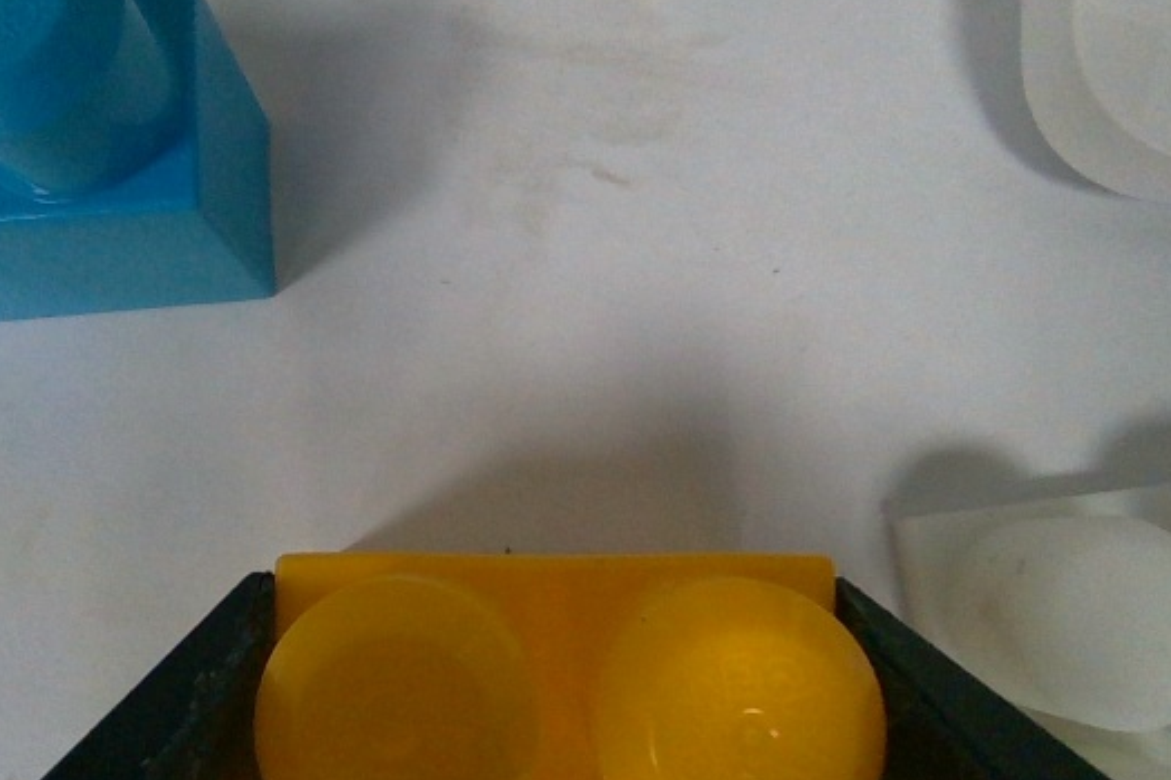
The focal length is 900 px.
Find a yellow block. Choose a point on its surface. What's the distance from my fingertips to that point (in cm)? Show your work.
Where the fingertips would meet: at (549, 608), depth: about 10.2 cm
Yellow block: at (687, 702), depth: about 7.7 cm
Forward = object depth - fingertip depth = 7.7 - 10.2 = -2.5 cm
Right of the fingertips: about 0.9 cm
Down from the fingertips: about 0.4 cm
Straight-line distance = sqrt(forward^2 + right^2 + down^2) = sqrt((-2.5)^2 + 0.9^2 + 0.4^2) = 2.7 cm
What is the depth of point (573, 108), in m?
0.148
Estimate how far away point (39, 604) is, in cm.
13.7
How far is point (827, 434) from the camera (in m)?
0.138
